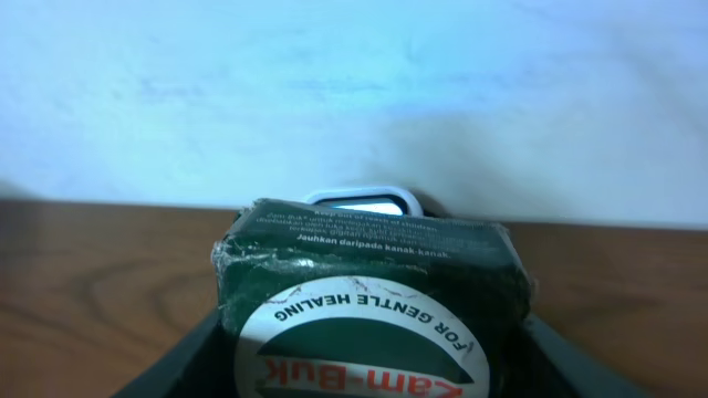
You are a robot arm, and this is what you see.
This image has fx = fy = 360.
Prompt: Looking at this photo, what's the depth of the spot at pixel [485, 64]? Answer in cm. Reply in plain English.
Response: From the viewpoint of this photo, the spot at pixel [485, 64] is 21.8 cm away.

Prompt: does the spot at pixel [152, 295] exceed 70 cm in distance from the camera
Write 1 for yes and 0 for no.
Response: 0

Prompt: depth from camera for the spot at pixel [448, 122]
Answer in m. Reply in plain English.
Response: Seen from the camera, the spot at pixel [448, 122] lies at a depth of 0.253 m.

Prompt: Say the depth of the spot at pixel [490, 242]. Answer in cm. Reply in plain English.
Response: The spot at pixel [490, 242] has a depth from the camera of 7.6 cm.

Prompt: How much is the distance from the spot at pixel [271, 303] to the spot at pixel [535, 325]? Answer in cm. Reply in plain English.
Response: A string stretched from the spot at pixel [271, 303] to the spot at pixel [535, 325] would measure 5.2 cm.

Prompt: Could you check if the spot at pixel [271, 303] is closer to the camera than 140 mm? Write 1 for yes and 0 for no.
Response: 1

